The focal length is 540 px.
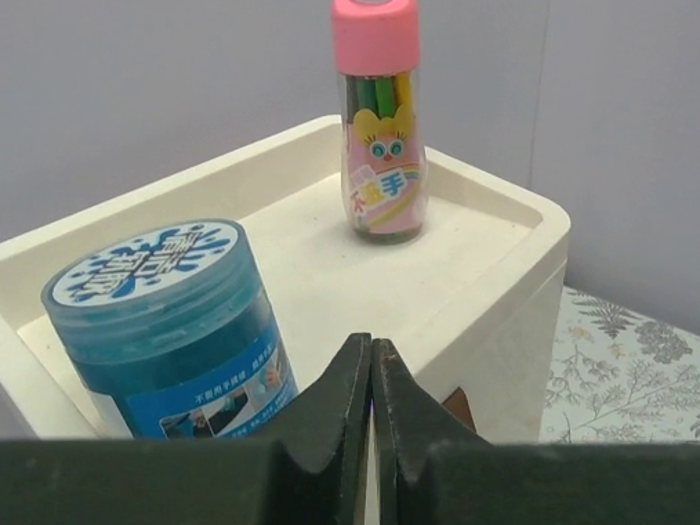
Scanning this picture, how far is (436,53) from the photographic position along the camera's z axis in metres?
0.483

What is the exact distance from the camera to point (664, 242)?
0.588 meters

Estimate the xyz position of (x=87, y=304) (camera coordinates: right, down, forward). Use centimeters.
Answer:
(-7.5, 1.2, 15.7)

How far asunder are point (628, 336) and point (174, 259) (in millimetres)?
543

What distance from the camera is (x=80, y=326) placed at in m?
0.158

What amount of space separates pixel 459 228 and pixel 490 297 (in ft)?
0.266

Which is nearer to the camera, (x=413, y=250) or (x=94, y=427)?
(x=94, y=427)

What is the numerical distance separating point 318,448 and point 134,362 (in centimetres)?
10.2

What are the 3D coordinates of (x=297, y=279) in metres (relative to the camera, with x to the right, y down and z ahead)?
(-0.028, 0.009, 0.292)

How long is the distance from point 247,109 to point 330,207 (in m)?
0.087

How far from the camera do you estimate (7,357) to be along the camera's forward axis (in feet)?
0.726

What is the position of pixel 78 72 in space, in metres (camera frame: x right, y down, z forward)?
(-0.141, -0.098, 0.289)

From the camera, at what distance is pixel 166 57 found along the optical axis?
0.319 m

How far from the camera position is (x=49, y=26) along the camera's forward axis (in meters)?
0.274

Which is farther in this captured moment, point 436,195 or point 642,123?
point 642,123

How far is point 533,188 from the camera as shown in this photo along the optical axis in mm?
684

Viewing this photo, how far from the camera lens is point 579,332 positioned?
586mm

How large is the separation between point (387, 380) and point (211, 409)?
8.3 centimetres

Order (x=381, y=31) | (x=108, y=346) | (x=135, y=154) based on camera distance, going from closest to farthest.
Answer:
(x=108, y=346)
(x=381, y=31)
(x=135, y=154)

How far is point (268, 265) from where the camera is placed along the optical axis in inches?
12.08

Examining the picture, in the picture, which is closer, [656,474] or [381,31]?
[656,474]

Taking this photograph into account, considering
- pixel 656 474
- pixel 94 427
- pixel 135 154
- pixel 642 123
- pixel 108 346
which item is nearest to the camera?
pixel 656 474

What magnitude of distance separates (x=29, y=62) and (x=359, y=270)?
0.192 meters
